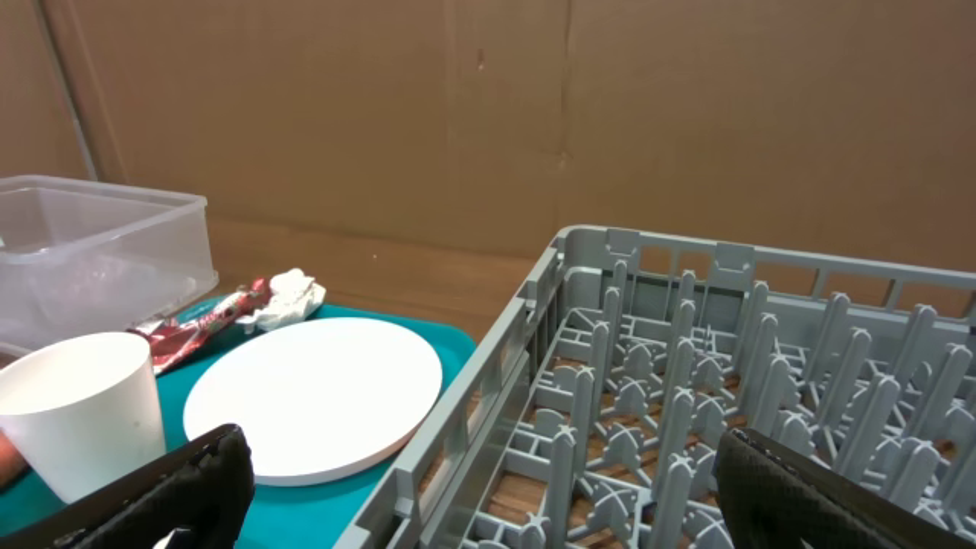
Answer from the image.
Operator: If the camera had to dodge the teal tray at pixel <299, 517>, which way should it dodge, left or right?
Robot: Right.
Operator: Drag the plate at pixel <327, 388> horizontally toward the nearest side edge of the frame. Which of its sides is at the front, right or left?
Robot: Left.
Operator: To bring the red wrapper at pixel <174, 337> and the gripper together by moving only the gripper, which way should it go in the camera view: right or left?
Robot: Left.
